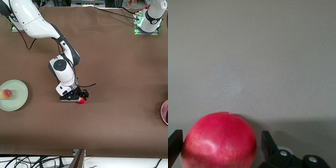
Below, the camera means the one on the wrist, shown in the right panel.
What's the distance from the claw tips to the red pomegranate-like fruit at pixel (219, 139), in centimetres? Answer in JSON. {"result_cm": 4.4}
